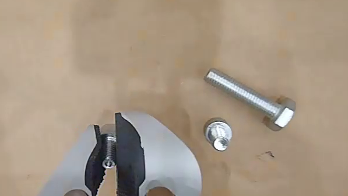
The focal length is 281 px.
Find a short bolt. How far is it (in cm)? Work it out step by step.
Pixel: (216, 135)
Opposite edges: (207, 123), (228, 144)
Span in pixels = √((228 - 207)² + (144 - 123)²) = 30 px
True span ≈ 1.4 cm
Distance = focal length × true span / span in pixels = 281 × 1.4 / 30 = 13.1 cm
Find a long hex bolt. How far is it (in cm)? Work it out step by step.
Pixel: (251, 99)
Opposite edges: (216, 88), (291, 119)
Span in pixels = √((291 - 216)² + (119 - 88)²) = 81 px
True span ≈ 3.5 cm
Distance = focal length × true span / span in pixels = 281 × 3.5 / 81 = 12.1 cm
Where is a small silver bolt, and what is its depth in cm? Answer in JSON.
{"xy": [109, 150], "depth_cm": 12.3}
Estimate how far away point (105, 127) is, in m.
0.136
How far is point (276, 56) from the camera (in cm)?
12.1
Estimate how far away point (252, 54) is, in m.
0.123
